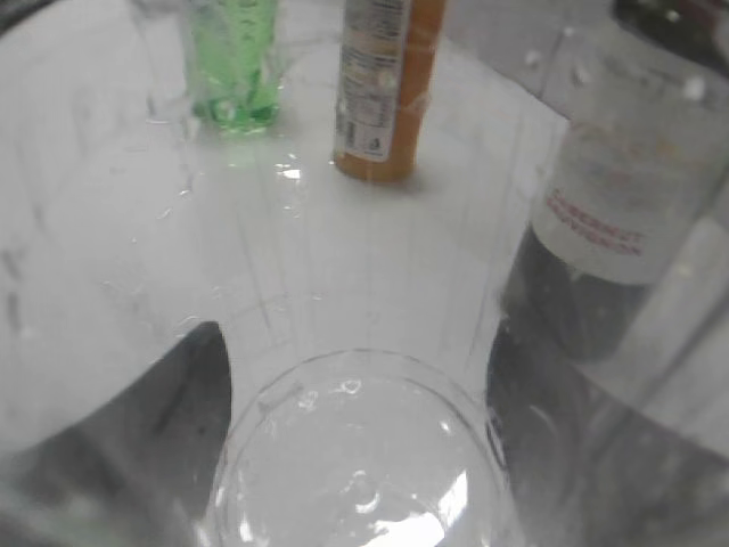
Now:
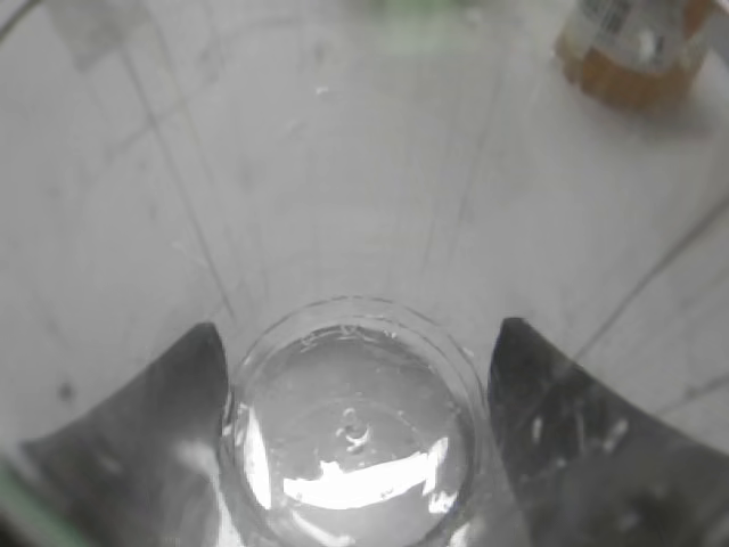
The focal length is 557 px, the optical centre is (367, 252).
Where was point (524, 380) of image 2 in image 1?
on the gripper
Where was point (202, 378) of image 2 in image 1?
on the gripper
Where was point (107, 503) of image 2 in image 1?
on the gripper
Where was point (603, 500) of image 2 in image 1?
on the gripper
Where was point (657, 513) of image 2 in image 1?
on the gripper
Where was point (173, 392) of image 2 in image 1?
on the gripper
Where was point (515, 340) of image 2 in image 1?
on the gripper
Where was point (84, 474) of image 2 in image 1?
on the gripper
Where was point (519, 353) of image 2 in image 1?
on the gripper
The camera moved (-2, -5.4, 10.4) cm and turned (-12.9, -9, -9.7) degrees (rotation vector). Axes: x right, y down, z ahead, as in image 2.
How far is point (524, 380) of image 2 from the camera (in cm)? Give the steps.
Match in image 1: it moves with the camera, so can't triangulate
Estimated depth ~ 10.1 cm
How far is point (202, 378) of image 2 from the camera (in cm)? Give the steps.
Match in image 1: it moves with the camera, so can't triangulate
Estimated depth ~ 10.3 cm
